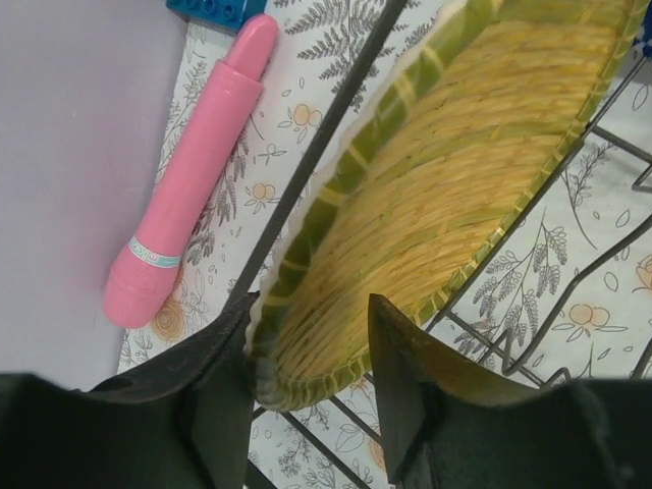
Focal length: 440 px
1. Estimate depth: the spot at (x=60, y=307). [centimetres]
about 31cm
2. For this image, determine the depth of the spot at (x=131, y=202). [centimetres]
about 33cm
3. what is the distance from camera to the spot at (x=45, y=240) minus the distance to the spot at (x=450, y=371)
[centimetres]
about 20cm
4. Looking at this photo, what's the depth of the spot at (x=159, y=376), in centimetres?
about 8cm
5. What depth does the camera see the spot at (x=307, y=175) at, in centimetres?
about 28cm
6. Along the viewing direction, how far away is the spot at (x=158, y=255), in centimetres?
about 30cm
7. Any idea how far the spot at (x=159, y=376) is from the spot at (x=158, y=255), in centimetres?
about 24cm
